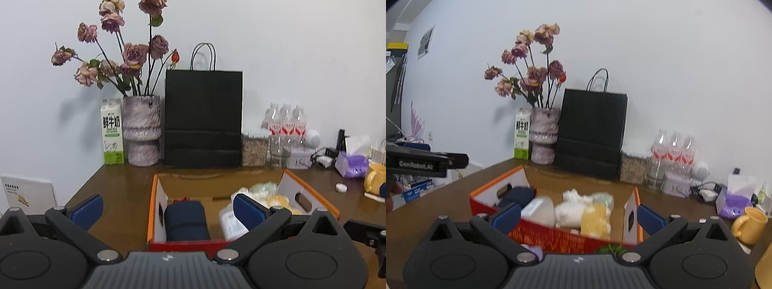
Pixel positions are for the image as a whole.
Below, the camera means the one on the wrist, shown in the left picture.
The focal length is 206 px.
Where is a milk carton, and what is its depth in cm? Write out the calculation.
Pixel: (112, 133)
Endpoints: (110, 99), (114, 164)
Size in the image = sqrt((114 - 110)^2 + (164 - 99)^2) = 65 px
Actual size: about 23.7 cm
Distance from the camera = focal length * actual size / size in the image = 206 * 23.7 / 65 = 75.1 cm
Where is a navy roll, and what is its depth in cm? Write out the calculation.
Pixel: (187, 219)
Endpoints: (164, 223), (206, 218)
Size in the image = sqrt((206 - 164)^2 + (223 - 218)^2) = 42 px
Actual size: about 7.3 cm
Distance from the camera = focal length * actual size / size in the image = 206 * 7.3 / 42 = 35.8 cm
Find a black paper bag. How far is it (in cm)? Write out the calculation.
Pixel: (203, 118)
Endpoints: (165, 104), (241, 105)
Size in the image = sqrt((241 - 165)^2 + (105 - 104)^2) = 76 px
Actual size: about 25.1 cm
Distance from the camera = focal length * actual size / size in the image = 206 * 25.1 / 76 = 68.0 cm
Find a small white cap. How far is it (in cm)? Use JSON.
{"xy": [341, 187], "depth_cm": 45.4}
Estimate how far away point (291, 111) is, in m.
0.72
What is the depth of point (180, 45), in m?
0.70
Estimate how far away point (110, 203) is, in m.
0.47
